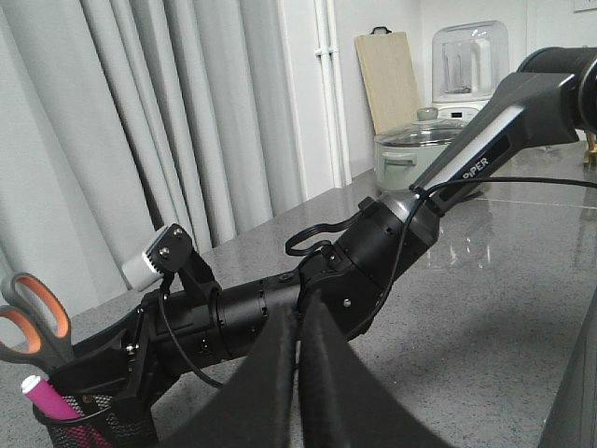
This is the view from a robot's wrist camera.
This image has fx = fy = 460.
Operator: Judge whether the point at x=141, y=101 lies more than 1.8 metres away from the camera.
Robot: No.
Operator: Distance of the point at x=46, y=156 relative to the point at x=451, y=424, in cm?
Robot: 60.7 centimetres.
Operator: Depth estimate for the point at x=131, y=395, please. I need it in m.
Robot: 0.313 metres.
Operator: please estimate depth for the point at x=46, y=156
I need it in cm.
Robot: 65.1 centimetres.
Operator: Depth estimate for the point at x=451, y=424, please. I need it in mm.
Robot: 411 millimetres.
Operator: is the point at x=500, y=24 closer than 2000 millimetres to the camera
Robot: Yes.
